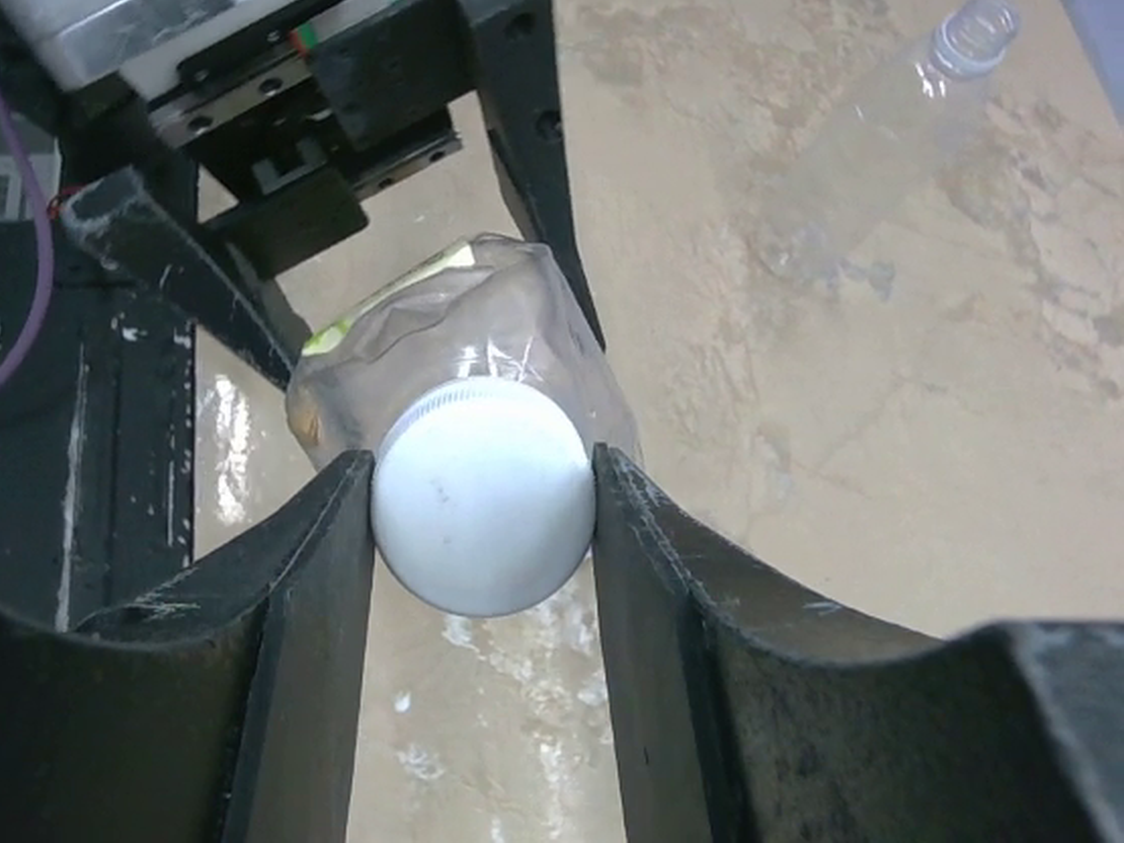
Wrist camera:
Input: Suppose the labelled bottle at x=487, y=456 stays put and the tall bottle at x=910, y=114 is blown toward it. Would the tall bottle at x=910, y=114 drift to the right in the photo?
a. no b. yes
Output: a.
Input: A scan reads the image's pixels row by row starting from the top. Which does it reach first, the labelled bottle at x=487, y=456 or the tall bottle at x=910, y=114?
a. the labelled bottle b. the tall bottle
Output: b.
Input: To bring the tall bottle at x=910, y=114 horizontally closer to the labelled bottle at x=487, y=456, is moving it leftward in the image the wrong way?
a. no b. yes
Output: a.
